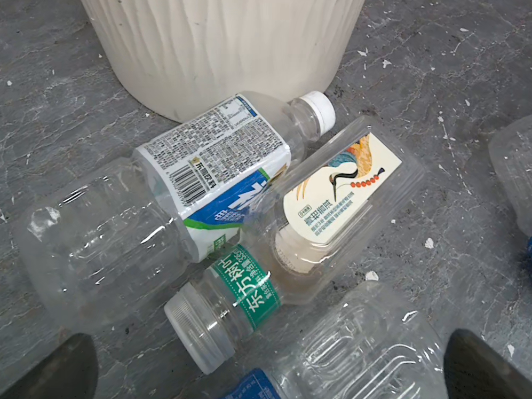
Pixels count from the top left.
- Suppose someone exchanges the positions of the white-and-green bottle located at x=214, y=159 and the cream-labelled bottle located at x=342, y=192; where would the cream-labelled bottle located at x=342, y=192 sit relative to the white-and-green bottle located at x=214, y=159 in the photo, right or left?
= left
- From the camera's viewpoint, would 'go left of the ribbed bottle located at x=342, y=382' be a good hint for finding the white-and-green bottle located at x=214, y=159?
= yes
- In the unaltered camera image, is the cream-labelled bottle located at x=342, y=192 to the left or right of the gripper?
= right
